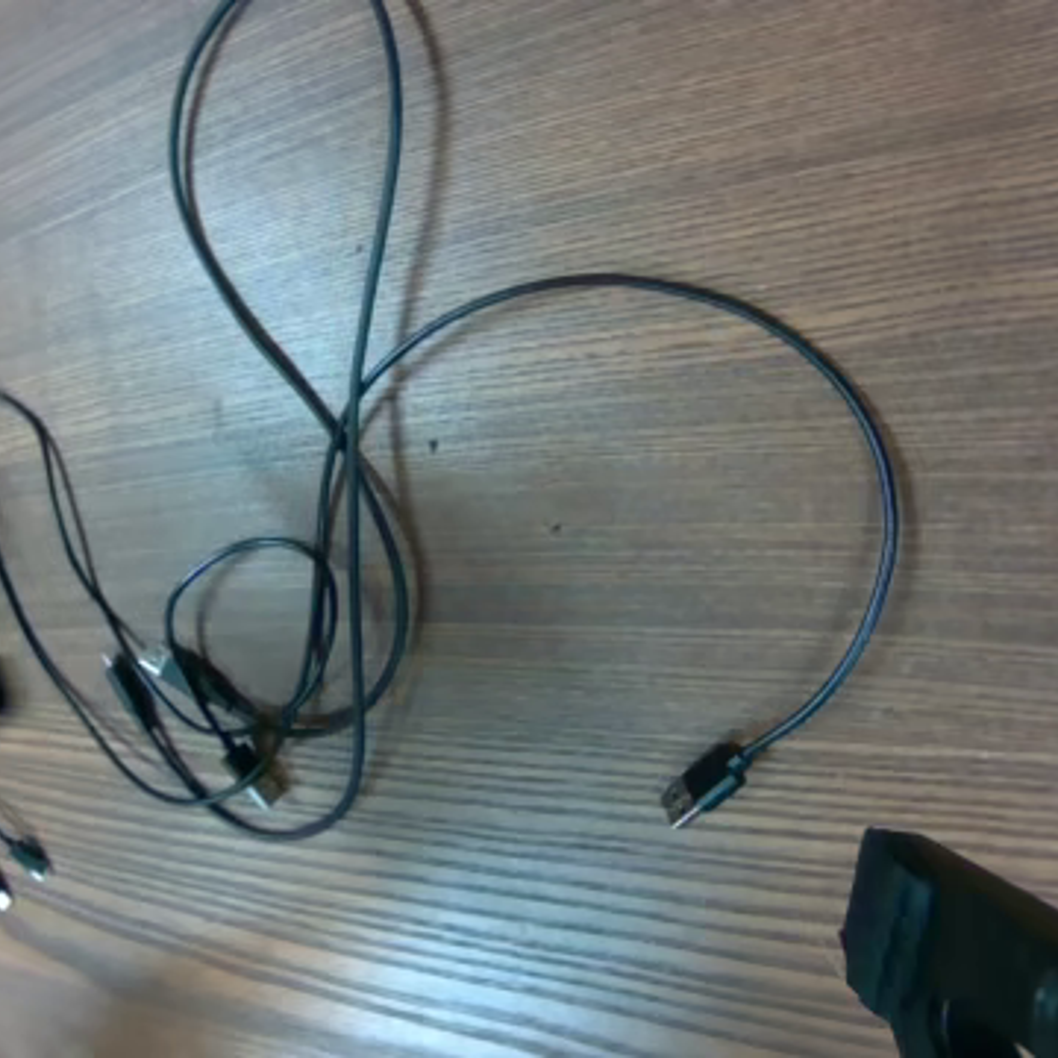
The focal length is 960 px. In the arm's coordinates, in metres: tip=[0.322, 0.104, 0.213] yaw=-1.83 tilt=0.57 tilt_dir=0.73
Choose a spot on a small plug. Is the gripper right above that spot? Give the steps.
Small plug: pixel (706, 783)
Going straight down, the gripper lands at: (766, 563)
Gap right in the image ≈ -0.014 m
Gap up in the image ≈ -0.072 m
Image right, in the arm's axes = (cos(yaw), sin(yaw)) = (cos(-1.83), sin(-1.83)) = (-0.256, -0.967)
Image up, in the arm's axes = (-sin(yaw), cos(yaw)) = (0.967, -0.256)
Move = gap right × image right + gap up × image up = -0.014 × (-0.256, -0.967) + (-0.072) × (0.967, -0.256) = (-0.066, 0.032) m
Target = tip + move = (0.322, 0.104) + (-0.066, 0.032) = (0.256, 0.136) m
Distance to move = √((-0.066)² + 0.032²) = 0.073 m
Lined up (within 0.02 m)? 0.073 ≥ 0.02, so no
